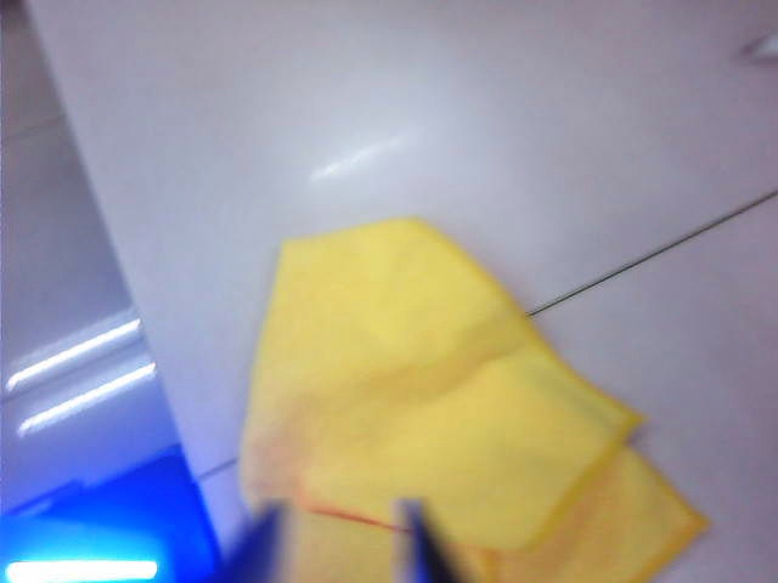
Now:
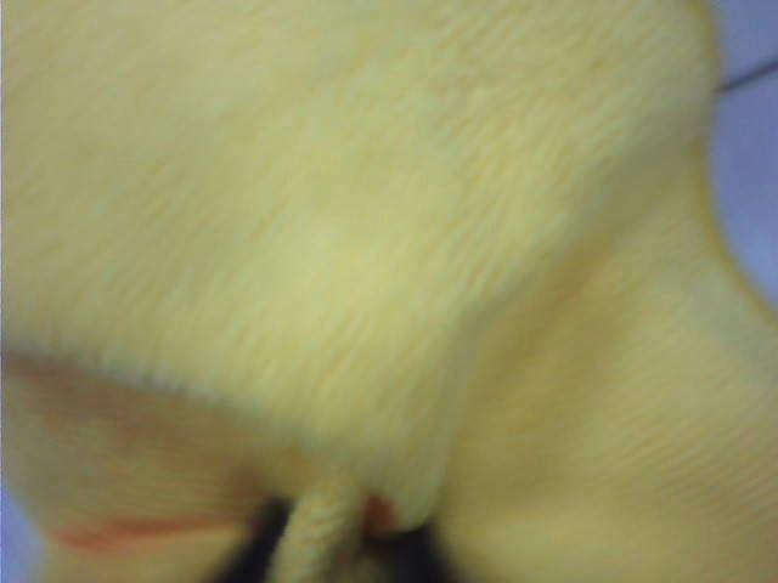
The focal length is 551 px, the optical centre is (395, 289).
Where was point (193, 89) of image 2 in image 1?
[345, 326]
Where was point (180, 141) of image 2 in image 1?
[341, 343]
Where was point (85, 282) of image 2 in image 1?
[311, 390]
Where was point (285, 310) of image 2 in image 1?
[378, 398]
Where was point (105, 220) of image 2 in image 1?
[317, 370]
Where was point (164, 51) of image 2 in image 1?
[336, 315]
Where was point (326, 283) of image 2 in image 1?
[392, 389]
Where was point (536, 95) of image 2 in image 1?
[462, 322]
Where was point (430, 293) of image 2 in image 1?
[429, 390]
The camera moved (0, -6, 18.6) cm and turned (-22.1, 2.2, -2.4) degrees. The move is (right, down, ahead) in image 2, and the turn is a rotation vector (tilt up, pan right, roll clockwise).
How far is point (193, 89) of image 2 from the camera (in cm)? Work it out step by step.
In image 1: (345, 326)
Lens distortion: small
With the camera's turn undone = (345, 326) rotated by (22.1, -2.2, 2.4) degrees = (323, 104)
Shift in x = 323 - 193 = 130 px
Pixels from centre = 323 - 395 = -72 px
Depth = (focal length * move right - pixels from centre * move ahead) / shift = (551 * 0 - (-72) * 18.6) / 130 = (0 - (-1339.2)) / 130 = 1339.2 / 130 = 10.3 cm
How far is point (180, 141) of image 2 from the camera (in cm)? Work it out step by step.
In image 1: (341, 343)
Lens distortion: small
With the camera's turn undone = (341, 343) rotated by (22.1, -2.2, 2.4) degrees = (319, 123)
Shift in x = 319 - 180 = 139 px
Pixels from centre = 319 - 395 = -76 px
Depth = (focal length * move right - pixels from centre * move ahead) / shift = (551 * 0 - (-76) * 18.6) / 139 = (0 - (-1413.6)) / 139 = 1413.6 / 139 = 10.2 cm
